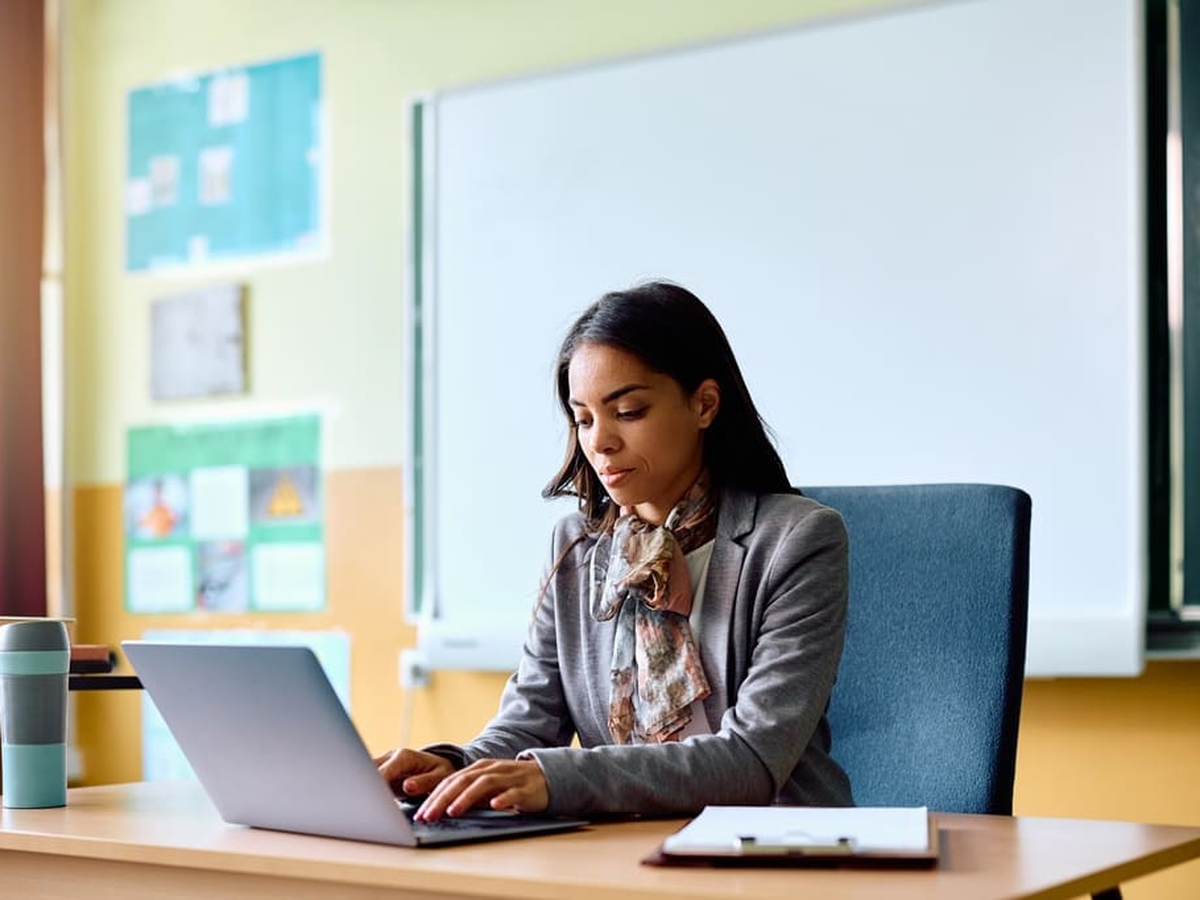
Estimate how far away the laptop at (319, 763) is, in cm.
124.1
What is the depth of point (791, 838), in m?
1.078
